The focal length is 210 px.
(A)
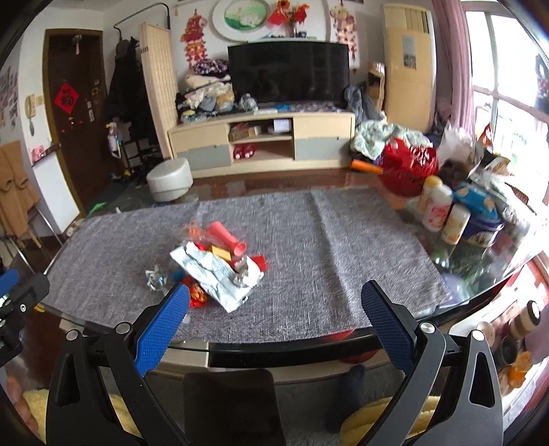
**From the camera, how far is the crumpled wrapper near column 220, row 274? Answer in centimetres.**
31.5 cm

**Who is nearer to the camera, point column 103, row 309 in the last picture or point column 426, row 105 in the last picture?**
point column 103, row 309 in the last picture

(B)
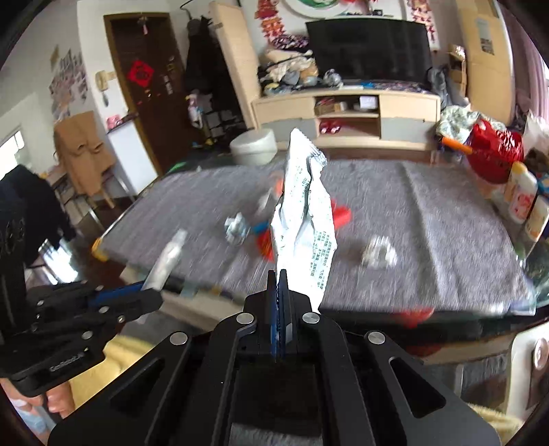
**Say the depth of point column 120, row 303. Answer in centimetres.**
11.0 cm

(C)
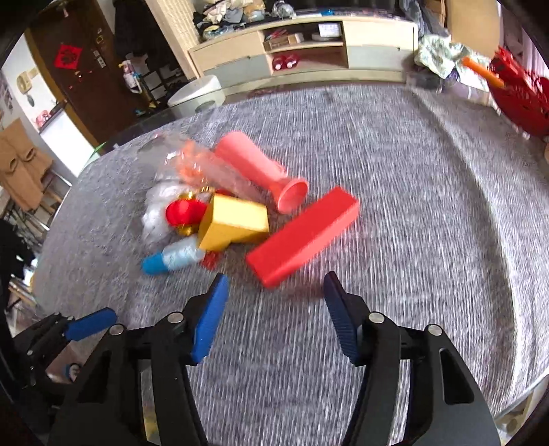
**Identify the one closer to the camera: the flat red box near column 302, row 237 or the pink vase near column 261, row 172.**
the flat red box

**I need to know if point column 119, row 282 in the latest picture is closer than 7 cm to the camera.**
no

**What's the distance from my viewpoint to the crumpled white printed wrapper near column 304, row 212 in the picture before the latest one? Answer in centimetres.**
14.3 cm

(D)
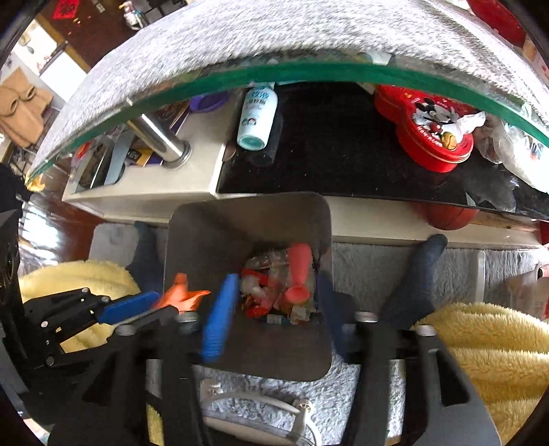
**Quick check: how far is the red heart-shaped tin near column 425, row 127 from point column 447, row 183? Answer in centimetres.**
7.9 cm

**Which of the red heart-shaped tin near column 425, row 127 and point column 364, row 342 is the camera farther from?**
the red heart-shaped tin near column 425, row 127

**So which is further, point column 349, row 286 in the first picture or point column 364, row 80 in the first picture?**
point column 364, row 80 in the first picture

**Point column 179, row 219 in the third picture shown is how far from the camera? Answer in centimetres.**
14.7 cm

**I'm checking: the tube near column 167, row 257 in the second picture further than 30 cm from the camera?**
no

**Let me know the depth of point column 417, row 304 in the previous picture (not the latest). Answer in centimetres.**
10.0 cm

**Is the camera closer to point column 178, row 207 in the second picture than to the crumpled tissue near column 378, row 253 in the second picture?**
no

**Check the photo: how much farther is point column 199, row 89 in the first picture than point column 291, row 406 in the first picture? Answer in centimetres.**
102.5 cm

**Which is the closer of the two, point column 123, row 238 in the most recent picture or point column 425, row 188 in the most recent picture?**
point column 425, row 188 in the most recent picture

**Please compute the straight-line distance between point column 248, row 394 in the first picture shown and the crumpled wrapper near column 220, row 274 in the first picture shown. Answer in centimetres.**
25.1 cm

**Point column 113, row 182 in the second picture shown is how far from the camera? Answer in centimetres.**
153.4 cm

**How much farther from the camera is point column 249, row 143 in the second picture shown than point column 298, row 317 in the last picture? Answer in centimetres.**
96.2 cm

